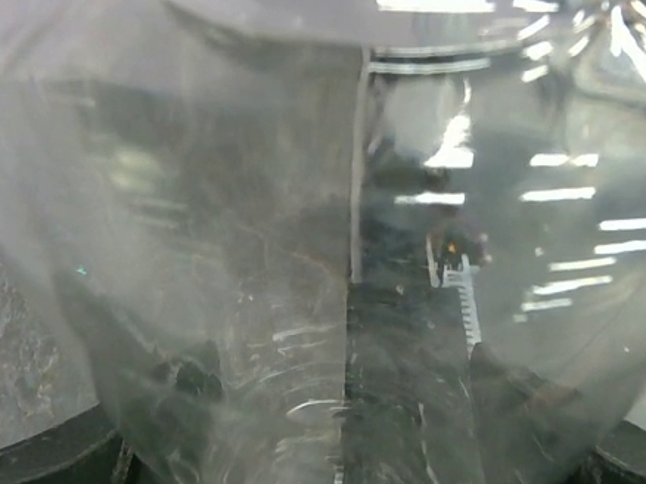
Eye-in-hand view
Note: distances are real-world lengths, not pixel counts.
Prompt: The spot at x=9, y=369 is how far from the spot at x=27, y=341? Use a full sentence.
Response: The 3D distance between the spot at x=27, y=341 and the spot at x=9, y=369 comes to 2.8 cm.

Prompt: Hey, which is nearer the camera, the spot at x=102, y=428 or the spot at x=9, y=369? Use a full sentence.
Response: For the spot at x=102, y=428 versus the spot at x=9, y=369, closer to the camera is the spot at x=102, y=428.

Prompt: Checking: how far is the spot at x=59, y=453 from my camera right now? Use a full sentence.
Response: Along the camera's viewing axis, the spot at x=59, y=453 is 8.0 cm out.

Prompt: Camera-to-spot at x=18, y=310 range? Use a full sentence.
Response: From the lens, the spot at x=18, y=310 is about 52.5 cm away.

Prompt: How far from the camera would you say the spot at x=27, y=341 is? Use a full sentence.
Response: The spot at x=27, y=341 sits 50.6 cm from the camera.

